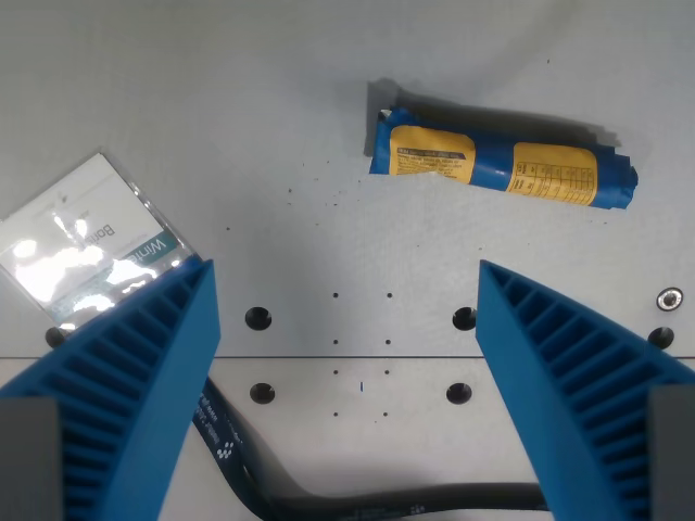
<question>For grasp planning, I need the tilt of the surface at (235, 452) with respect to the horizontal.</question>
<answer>42°.</answer>
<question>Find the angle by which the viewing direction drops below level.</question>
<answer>66°.</answer>
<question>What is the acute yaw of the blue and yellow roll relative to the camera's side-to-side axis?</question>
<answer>8°.</answer>
